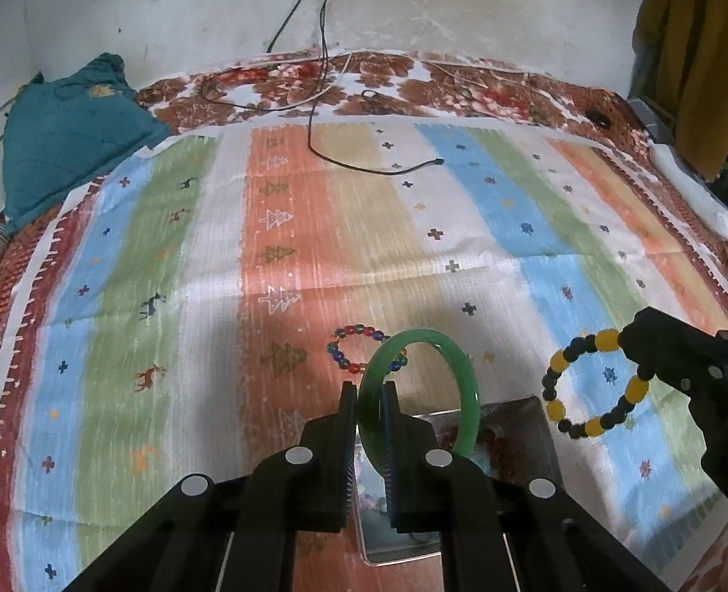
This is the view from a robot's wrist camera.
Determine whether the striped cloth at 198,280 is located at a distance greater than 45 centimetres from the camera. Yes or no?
No.
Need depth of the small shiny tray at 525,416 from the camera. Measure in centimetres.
~22.0 centimetres.
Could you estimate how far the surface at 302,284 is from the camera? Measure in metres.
~0.346 metres.
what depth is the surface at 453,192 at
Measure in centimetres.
~46.9 centimetres.
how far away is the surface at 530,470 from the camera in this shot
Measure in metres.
~0.204 metres.
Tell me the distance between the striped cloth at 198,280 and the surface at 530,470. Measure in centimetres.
~36.5 centimetres.
